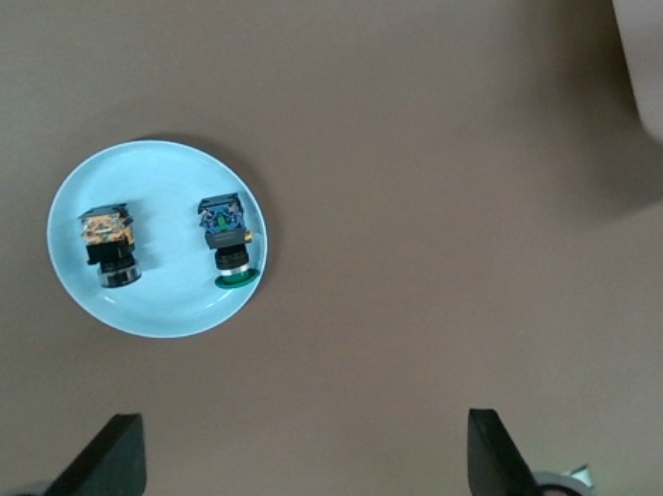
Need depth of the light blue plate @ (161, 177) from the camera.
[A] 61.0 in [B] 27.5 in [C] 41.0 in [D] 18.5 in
[D]
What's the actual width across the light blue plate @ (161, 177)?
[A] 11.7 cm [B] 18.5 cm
[B]
